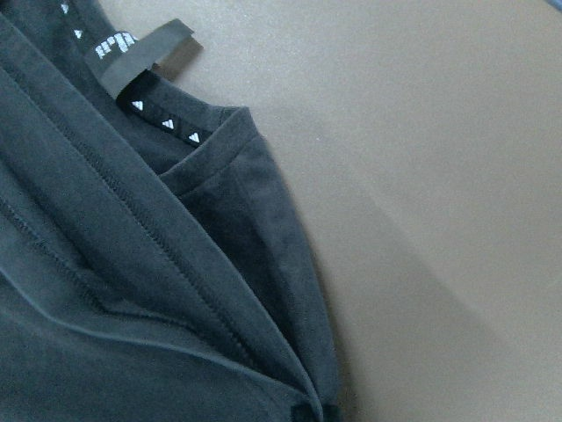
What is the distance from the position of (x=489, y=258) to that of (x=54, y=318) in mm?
202

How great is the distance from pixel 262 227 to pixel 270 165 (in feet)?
0.11

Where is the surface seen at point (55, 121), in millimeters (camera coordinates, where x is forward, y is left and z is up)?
(211, 118, 46)

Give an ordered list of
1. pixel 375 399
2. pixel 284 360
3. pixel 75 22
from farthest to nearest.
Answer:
pixel 75 22 → pixel 375 399 → pixel 284 360

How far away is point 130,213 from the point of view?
0.624 ft

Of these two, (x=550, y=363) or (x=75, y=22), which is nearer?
(x=550, y=363)

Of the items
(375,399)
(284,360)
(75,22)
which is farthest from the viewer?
(75,22)

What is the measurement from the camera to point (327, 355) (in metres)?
0.18

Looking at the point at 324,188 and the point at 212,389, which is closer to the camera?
the point at 212,389

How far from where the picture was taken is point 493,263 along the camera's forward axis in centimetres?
19.0

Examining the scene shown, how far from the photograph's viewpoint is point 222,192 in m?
0.20

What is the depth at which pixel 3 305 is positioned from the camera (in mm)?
193

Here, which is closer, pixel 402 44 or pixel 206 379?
pixel 206 379

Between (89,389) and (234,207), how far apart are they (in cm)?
10.6

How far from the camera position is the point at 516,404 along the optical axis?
7.19 inches

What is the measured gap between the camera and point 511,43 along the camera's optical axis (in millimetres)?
199

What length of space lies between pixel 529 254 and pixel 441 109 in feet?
0.26

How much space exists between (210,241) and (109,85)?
0.360 ft

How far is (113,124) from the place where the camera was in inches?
8.82

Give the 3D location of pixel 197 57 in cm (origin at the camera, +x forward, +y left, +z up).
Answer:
(22.3, 4.7, 8.3)

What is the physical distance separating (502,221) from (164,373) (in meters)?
0.17

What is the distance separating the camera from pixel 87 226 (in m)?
0.20

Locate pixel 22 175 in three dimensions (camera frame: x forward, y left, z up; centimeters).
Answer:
(20.9, 13.4, 1.8)
